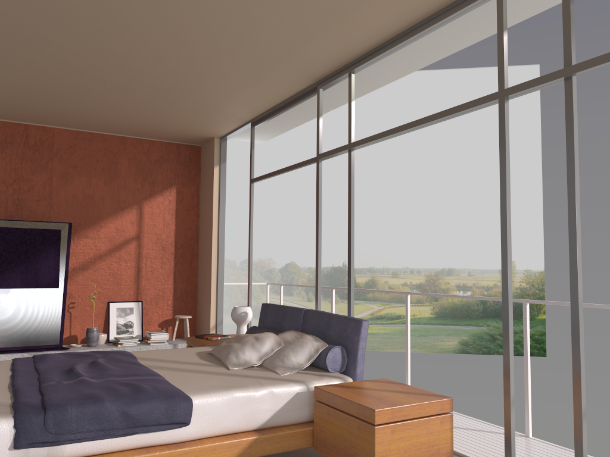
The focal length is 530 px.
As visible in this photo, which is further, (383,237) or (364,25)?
(383,237)

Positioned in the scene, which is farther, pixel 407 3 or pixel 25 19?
pixel 25 19

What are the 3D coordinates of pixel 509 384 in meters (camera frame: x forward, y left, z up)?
(3.14, -1.22, -0.93)

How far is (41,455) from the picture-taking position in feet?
8.62

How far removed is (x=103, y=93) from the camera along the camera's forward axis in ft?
18.7

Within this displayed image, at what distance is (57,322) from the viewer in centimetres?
649

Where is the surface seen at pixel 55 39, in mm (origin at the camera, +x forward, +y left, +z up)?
(4339, 2048, 1553)

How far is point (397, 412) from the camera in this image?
284 centimetres

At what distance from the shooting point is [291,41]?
14.2 feet

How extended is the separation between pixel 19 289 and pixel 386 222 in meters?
18.9

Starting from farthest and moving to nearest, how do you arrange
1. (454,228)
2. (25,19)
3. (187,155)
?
(454,228), (187,155), (25,19)

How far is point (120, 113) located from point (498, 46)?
15.2 ft

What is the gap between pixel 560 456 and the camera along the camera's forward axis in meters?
3.49

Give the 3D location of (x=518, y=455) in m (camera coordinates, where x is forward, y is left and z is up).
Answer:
(3.51, -1.42, -1.51)

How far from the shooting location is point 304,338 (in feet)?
12.9

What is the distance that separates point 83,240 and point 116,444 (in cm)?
486

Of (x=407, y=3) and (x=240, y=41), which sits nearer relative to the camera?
(x=407, y=3)

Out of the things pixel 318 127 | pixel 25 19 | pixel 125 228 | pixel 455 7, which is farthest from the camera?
pixel 125 228

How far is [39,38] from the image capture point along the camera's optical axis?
4.33m

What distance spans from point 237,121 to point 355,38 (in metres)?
2.75

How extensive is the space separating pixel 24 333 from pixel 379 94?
813 inches

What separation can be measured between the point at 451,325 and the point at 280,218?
29.5ft

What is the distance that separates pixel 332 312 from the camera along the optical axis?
20.5 ft
